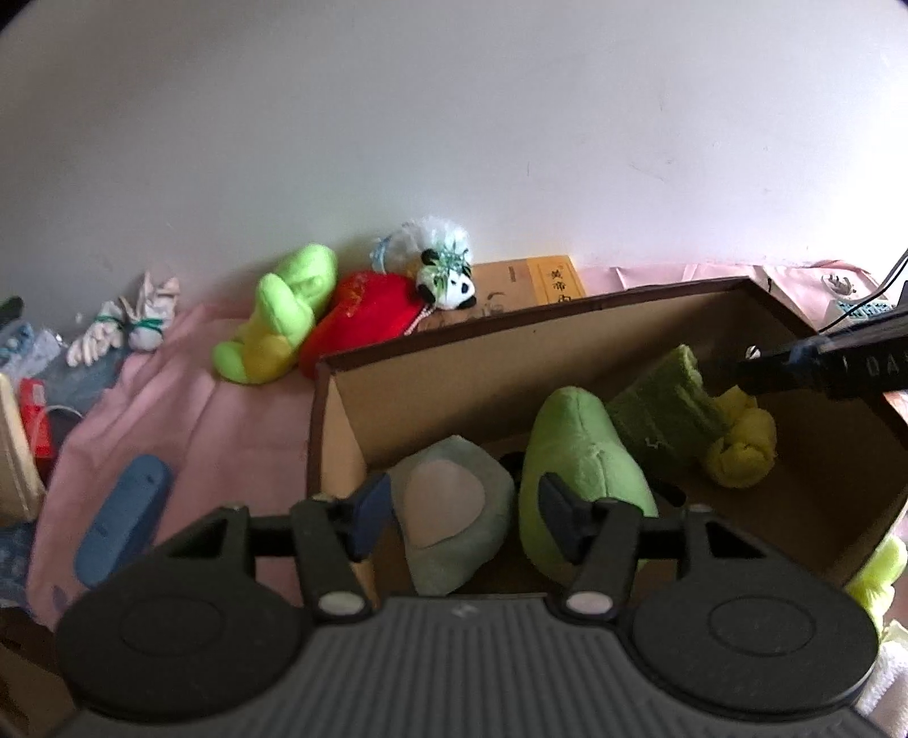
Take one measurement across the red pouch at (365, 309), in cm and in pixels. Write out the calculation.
True size ≈ 12.4 cm
Endpoints: (306, 338), (415, 286)
Apparent size = √((415 − 306)² + (338 − 286)²) = 121 px
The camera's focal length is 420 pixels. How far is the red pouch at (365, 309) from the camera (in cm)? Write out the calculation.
Distance from the camera = focal length × true size ÷ apparent size = 420 × 12.4 ÷ 121 = 43.0 cm
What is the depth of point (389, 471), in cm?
29.5
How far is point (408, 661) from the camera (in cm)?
4.7
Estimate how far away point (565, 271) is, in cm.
48.7
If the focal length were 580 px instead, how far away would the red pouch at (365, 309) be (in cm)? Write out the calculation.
Distance from the camera = focal length × true size ÷ apparent size = 580 × 12.4 ÷ 121 = 59.4 cm
